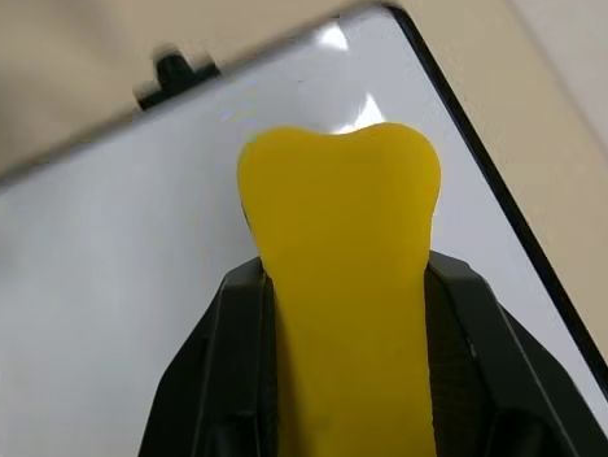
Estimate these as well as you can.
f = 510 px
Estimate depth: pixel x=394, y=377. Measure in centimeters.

~8.4 centimeters

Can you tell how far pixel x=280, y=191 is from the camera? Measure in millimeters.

~91 millimeters

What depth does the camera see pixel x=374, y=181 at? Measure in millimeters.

~91 millimeters

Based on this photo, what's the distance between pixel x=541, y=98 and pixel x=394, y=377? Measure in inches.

~6.0 inches

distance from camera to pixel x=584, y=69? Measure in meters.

~0.198 meters

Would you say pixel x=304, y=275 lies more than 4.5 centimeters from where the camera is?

yes

